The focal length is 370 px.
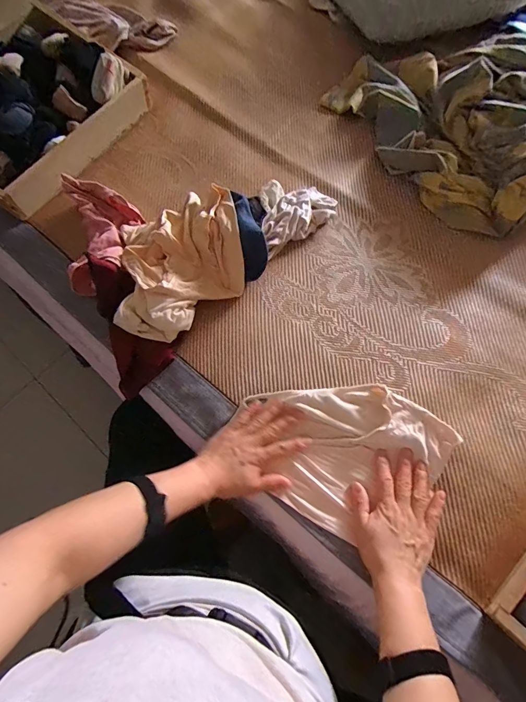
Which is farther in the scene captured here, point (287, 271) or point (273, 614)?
point (287, 271)

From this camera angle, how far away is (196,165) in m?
0.788

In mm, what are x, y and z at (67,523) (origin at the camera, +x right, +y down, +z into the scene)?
(-181, 160, 341)

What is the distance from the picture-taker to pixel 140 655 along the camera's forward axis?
22.8cm

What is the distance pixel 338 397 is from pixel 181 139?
64.5 centimetres

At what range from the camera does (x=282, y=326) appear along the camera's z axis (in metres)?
0.604

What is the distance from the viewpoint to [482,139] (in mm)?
666

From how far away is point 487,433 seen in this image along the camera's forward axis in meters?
0.532

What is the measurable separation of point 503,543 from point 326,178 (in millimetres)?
668

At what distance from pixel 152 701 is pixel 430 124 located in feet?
3.067

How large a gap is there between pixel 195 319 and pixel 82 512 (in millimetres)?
318

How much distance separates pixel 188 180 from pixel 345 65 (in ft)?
1.433

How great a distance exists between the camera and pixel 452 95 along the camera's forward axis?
71.3 centimetres

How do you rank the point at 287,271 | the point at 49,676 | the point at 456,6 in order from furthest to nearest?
the point at 456,6
the point at 287,271
the point at 49,676

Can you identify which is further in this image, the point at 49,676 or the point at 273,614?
the point at 273,614

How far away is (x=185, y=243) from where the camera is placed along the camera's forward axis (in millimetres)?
606

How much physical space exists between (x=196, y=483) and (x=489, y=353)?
48.2cm

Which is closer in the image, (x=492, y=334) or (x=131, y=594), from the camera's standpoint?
(x=131, y=594)

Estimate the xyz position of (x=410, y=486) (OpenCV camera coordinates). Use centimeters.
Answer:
(19.9, 18.3, 49.7)

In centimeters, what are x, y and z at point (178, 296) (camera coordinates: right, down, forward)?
(-13.0, -8.3, 57.0)

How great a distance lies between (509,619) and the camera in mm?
406

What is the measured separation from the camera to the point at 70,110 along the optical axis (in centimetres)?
70.5

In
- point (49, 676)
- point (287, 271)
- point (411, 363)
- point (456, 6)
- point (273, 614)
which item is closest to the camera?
point (49, 676)
